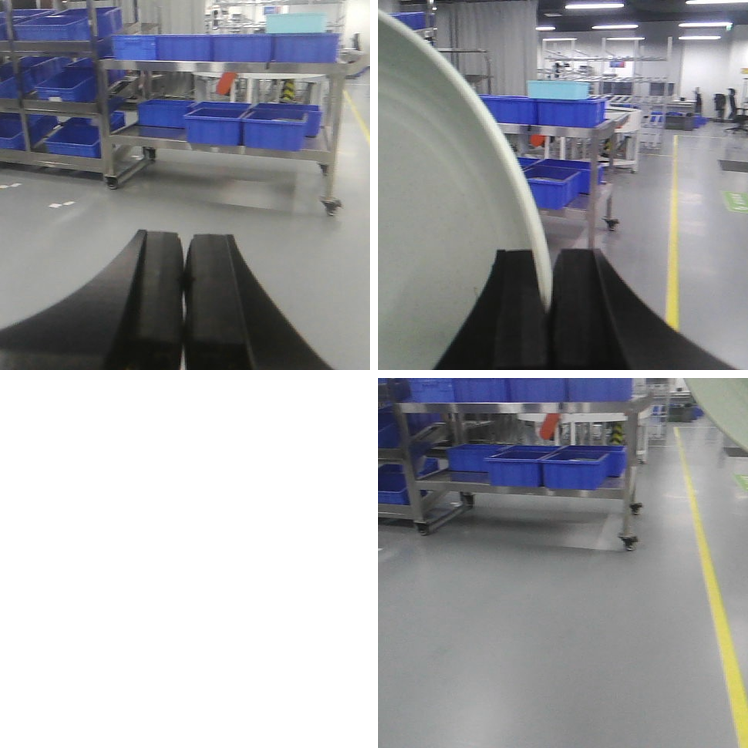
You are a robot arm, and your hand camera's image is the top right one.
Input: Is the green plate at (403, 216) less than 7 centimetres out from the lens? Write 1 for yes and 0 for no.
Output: 0
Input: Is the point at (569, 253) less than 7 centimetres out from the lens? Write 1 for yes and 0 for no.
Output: 0
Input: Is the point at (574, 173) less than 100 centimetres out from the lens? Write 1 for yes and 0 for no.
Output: 0
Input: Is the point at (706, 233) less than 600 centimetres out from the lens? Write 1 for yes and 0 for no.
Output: 1
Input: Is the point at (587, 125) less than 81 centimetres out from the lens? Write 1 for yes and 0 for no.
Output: 0
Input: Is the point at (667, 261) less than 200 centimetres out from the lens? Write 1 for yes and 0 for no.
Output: 0
